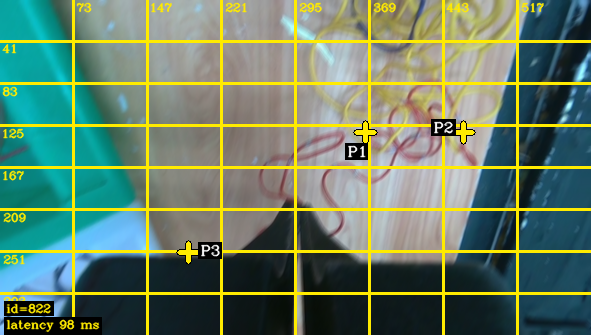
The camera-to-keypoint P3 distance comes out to 203 millimetres.
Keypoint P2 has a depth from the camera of 175 millimetres.
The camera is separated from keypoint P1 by 174 millimetres.
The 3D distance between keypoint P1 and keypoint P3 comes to 140 millimetres.
